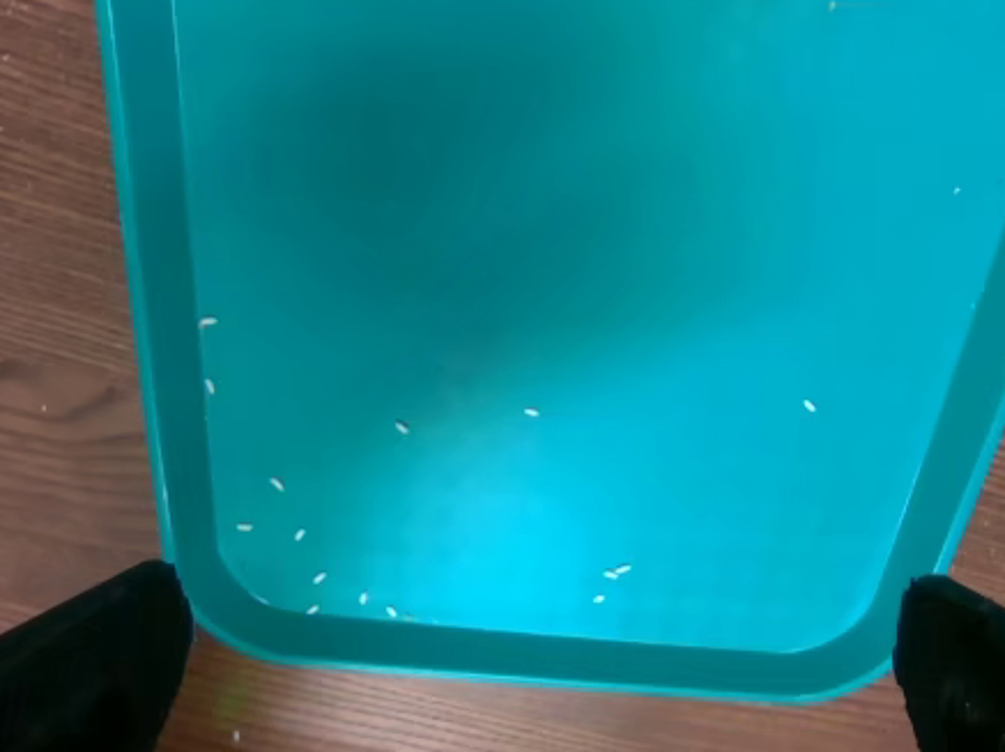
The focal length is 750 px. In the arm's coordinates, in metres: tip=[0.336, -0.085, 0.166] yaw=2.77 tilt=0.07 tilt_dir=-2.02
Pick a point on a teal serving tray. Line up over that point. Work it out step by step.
Teal serving tray: pixel (543, 198)
Where the gripper would land: (541, 251)
Gap right in the image ≈ 0.001 m
Gap up in the image ≈ 0.017 m
Image right, in the arm's axes = (cos(yaw), sin(yaw)) = (cos(2.77), sin(2.77)) = (-0.932, 0.363)
Image up, in the arm's axes = (-sin(yaw), cos(yaw)) = (-0.363, -0.932)
Move = gap right * image right + gap up * image up = 0.001 * (-0.932, 0.363) + 0.017 * (-0.363, -0.932) = (-0.007, -0.015) m
New position = tip + move = (0.336, -0.085) + (-0.007, -0.015) = (0.329, -0.100) m
Length of the move = sqrt((-0.007)^2 + (-0.015)^2) = 0.017 m
Lined up before moving (within 0.02 m)? 0.017 < 0.02, so yes
